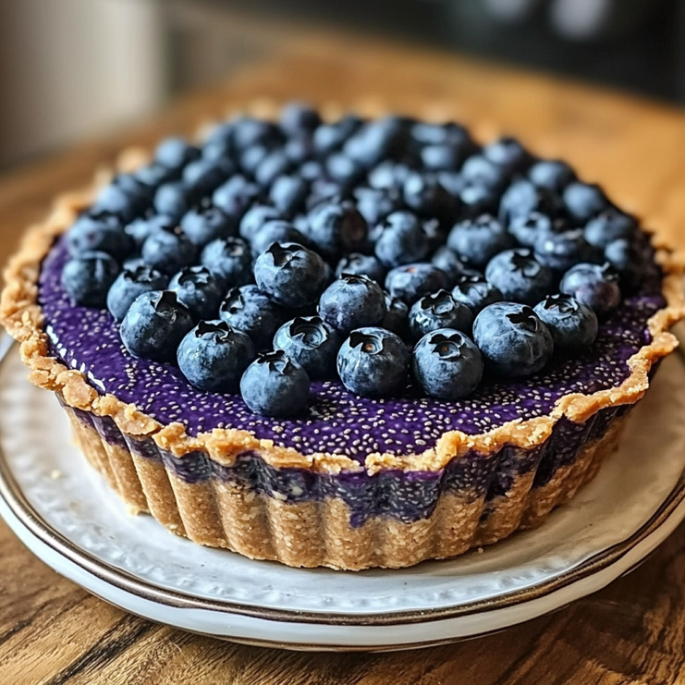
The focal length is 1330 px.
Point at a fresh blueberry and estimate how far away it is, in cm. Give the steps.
Position in the image: (512, 339)
Endpoints: (480, 312), (544, 364)
Span in the image = √((544 − 480)² + (364 − 312)²) = 82 px
Actual span ≈ 1.7 cm
Depth = focal length × actual span ÷ span in the image = 1330 × 1.7 ÷ 82 = 27.6 cm
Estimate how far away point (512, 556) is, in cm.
27.4
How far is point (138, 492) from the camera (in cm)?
28.7
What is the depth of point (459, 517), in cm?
27.0
